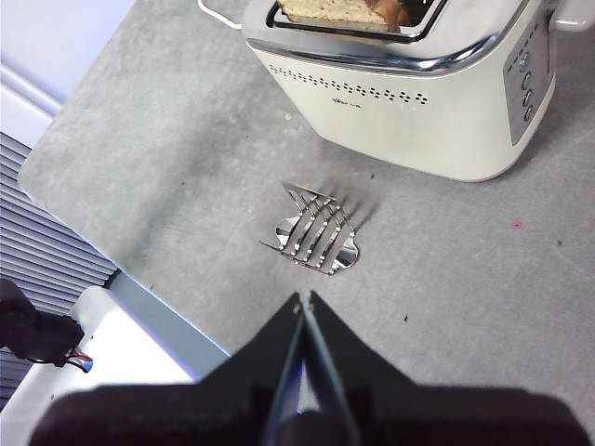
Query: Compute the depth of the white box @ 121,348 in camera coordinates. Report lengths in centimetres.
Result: Maybe 56.6 centimeters.
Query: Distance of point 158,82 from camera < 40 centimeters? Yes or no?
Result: No
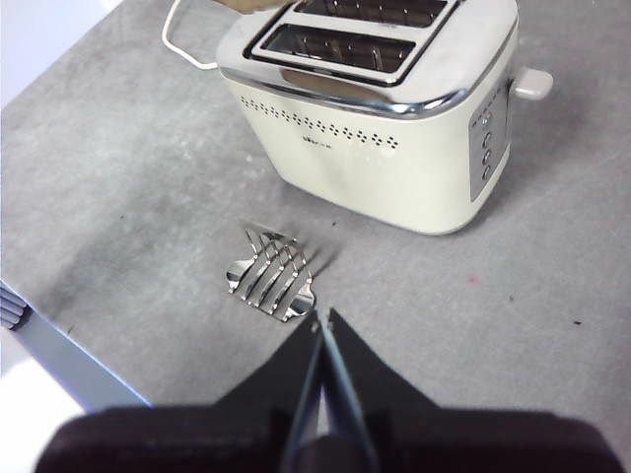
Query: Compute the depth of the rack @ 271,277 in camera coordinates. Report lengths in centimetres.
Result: Maybe 48.6 centimeters.
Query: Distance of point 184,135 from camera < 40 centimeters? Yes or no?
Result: No
